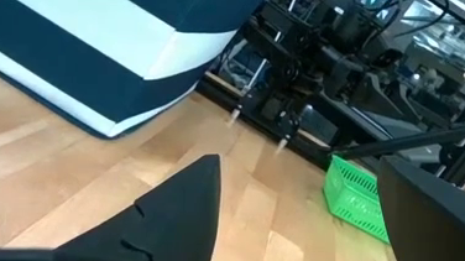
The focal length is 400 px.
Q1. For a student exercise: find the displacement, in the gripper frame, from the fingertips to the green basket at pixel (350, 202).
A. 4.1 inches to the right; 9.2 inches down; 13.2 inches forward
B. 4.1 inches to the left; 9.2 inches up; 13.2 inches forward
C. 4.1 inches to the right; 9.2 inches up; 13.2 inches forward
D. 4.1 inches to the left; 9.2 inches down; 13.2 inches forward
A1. A

